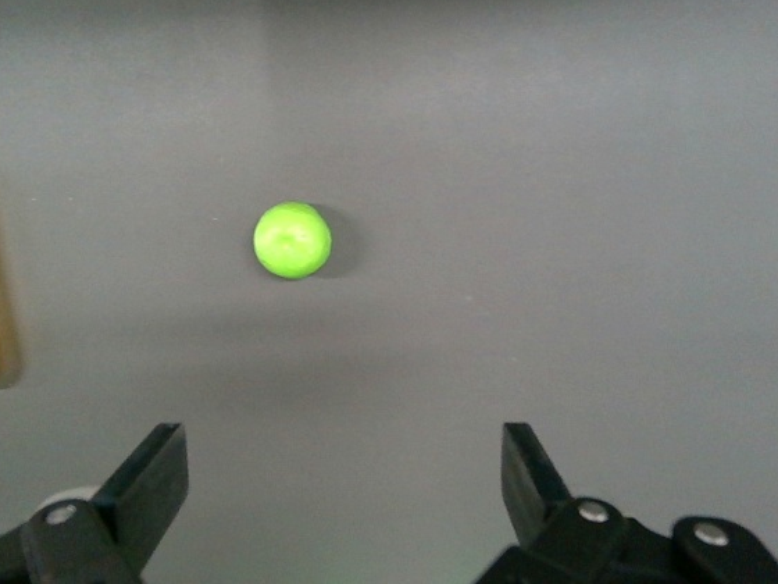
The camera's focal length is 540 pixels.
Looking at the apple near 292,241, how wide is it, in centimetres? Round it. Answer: 8 cm
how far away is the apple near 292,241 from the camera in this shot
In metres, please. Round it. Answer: 0.52 m
